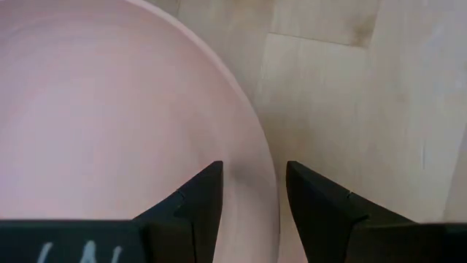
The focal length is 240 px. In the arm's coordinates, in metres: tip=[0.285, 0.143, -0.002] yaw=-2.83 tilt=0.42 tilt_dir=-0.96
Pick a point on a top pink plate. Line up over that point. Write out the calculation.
Top pink plate: at (125, 108)
Going straight down, the gripper lands at: (257, 174)
Gap right in the image ≈ -0.068 m
Gap up in the image ≈ 0.033 m
Image right, in the arm's axes = (cos(yaw), sin(yaw)) = (cos(-2.83), sin(-2.83)) = (-0.952, -0.307)
Image up, in the arm's axes = (-sin(yaw), cos(yaw)) = (0.307, -0.952)
Move = gap right · image right + gap up · image up = -0.068 · (-0.952, -0.307) + 0.033 · (0.307, -0.952) = (0.075, -0.011) m
Goal = tip + move = (0.285, 0.143) + (0.075, -0.011) = (0.360, 0.132) m
Length of the move = √(0.075² + (-0.011)²) = 0.076 m
Lined up before the move (within 0.02 m)? 0.076 ≥ 0.02, so no
